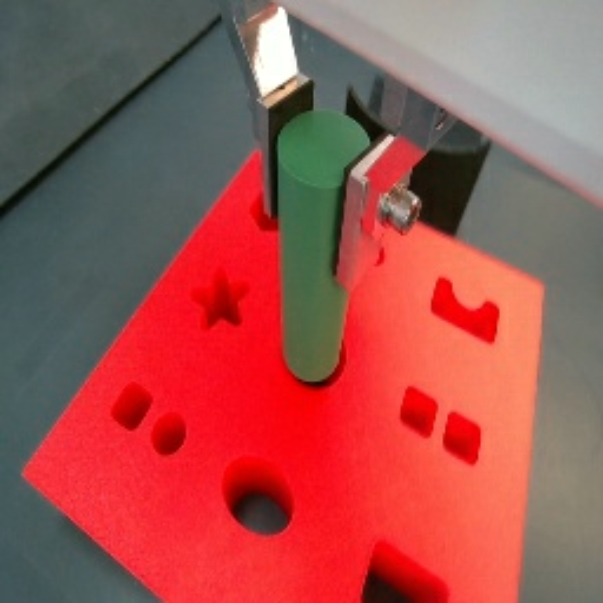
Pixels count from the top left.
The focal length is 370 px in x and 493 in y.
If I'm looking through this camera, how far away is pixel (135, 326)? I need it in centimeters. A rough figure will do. about 22 centimeters
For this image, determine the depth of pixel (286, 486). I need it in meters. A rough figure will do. about 0.19 meters
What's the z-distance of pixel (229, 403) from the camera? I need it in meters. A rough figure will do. about 0.20 meters
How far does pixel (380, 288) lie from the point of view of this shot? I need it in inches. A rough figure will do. about 9 inches
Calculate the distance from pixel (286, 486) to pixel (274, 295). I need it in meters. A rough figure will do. about 0.09 meters
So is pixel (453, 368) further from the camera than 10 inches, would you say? no
